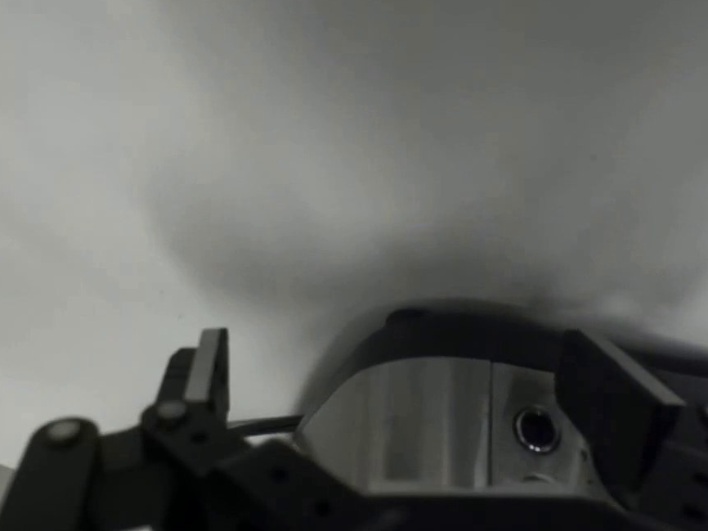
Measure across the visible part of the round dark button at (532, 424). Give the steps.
Physical size ≈ 1.1 cm
Endpoints: (526, 409), (545, 452)
Apparent size = √((545 - 526)² + (452 - 409)²) = 47 px
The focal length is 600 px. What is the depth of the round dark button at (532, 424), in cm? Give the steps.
Distance from the camera = focal length × physical size / apparent size = 600 × 1.1 / 47 = 14.0 cm
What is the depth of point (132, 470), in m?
0.109
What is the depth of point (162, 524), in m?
0.115
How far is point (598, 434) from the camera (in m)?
0.142
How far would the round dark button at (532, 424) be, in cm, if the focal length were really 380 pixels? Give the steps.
Distance from the camera = focal length × physical size / apparent size = 380 × 1.1 / 47 = 8.9 cm
